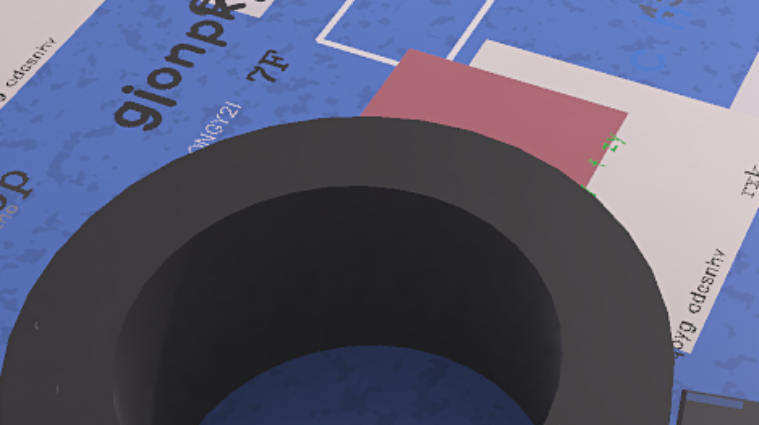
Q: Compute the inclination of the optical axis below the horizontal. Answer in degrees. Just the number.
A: 47
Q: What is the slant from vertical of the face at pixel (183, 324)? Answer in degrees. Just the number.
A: 0
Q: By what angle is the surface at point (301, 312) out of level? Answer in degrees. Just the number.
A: 90
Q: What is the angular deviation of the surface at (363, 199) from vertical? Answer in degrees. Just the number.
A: 0
